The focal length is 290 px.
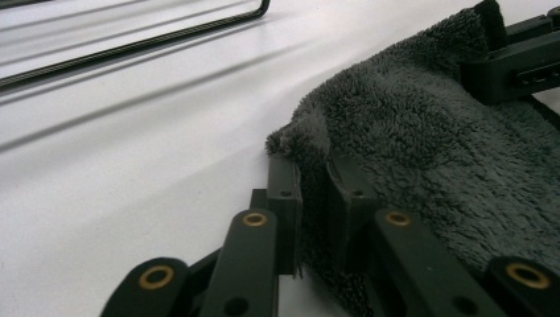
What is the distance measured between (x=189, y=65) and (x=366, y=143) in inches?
3.52

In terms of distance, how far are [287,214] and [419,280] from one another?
0.114ft

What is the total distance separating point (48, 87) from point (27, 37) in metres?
0.029

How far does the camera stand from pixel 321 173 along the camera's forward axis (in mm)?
92

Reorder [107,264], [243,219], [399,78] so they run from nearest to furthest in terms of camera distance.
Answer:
[243,219]
[107,264]
[399,78]

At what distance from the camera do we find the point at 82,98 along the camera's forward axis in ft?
0.382

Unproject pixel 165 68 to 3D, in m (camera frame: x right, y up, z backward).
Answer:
(-0.053, 0.042, -0.131)

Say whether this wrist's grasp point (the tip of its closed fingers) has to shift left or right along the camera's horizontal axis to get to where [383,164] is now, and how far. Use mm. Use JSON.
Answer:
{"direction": "right", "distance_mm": 25}

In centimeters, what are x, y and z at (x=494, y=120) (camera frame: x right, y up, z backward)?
(8.7, 1.5, -11.5)

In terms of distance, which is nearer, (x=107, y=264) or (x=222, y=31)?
(x=107, y=264)

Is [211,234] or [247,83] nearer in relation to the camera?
[211,234]

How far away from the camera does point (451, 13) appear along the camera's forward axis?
0.197 metres

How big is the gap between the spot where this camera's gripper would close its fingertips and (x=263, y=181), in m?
0.017

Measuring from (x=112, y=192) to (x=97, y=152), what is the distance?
0.70 inches

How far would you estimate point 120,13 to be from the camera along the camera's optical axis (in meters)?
0.139

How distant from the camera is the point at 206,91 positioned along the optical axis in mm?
130

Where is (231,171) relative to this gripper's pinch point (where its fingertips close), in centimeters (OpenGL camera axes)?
(-2.9, 0.2, -0.3)

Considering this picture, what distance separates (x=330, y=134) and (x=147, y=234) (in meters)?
0.073

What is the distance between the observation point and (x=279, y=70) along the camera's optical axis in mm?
144

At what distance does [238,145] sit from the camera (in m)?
0.122

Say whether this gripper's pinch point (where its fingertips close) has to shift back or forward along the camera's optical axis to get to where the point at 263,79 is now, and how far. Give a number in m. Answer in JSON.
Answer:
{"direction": "forward", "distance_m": 0.026}

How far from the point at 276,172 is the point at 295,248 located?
2.4 centimetres

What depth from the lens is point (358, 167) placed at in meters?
0.086

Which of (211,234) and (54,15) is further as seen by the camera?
(54,15)

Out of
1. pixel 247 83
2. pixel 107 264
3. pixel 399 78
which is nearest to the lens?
pixel 107 264

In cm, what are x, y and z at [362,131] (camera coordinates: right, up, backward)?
(2.9, 0.9, -10.0)

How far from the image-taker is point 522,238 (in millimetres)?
90
